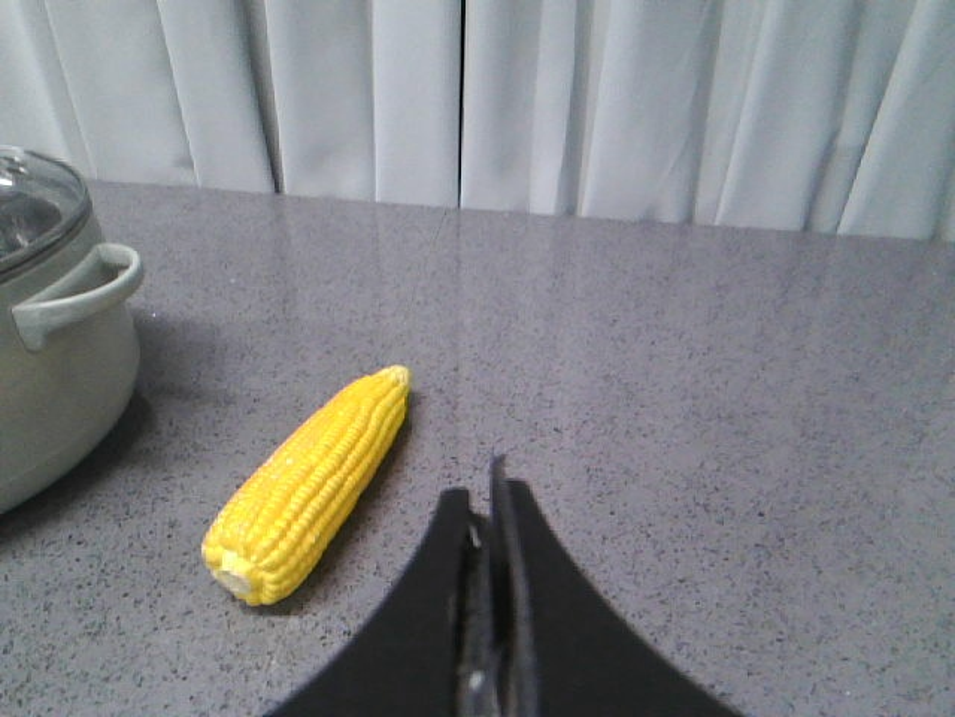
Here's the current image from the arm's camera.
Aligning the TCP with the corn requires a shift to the left.
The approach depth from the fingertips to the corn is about eighteen centimetres.
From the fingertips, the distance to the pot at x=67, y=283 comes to thirty-three centimetres.
